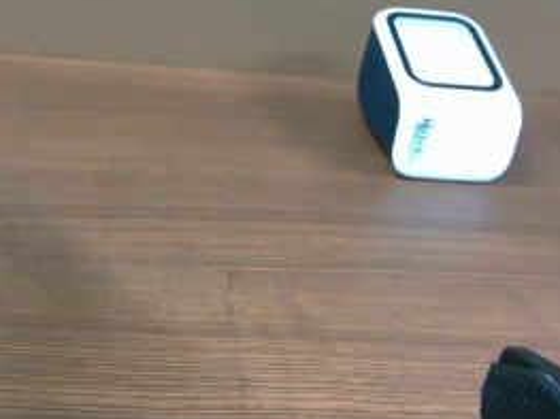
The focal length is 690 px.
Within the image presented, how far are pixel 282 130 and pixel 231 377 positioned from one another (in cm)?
26.0

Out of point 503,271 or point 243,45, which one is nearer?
point 503,271

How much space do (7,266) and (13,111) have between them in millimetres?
179

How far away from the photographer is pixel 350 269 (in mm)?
422

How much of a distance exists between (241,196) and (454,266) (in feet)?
0.440

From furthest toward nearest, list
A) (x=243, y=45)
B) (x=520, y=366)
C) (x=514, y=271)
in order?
1. (x=243, y=45)
2. (x=514, y=271)
3. (x=520, y=366)

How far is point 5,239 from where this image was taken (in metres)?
0.376

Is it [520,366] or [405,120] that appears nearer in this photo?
[520,366]

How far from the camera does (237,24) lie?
608 mm

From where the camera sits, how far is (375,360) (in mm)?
364

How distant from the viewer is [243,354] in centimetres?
34.7

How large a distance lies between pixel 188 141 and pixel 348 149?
0.122 m

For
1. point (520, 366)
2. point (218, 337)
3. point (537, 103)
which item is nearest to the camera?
point (520, 366)

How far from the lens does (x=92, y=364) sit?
0.319 metres

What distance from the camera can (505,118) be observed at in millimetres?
510

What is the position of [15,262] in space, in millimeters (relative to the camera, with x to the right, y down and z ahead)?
(-143, 30, 362)

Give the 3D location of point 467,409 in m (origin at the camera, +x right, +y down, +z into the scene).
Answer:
(0.083, 0.091, 0.352)

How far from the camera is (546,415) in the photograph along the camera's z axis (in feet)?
0.299

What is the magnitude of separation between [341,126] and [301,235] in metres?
0.161

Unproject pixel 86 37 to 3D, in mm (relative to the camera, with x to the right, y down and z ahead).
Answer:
(-171, -153, 586)

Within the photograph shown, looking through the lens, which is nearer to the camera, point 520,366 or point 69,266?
point 520,366

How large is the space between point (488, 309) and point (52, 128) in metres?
0.308

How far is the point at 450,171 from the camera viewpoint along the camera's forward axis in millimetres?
524
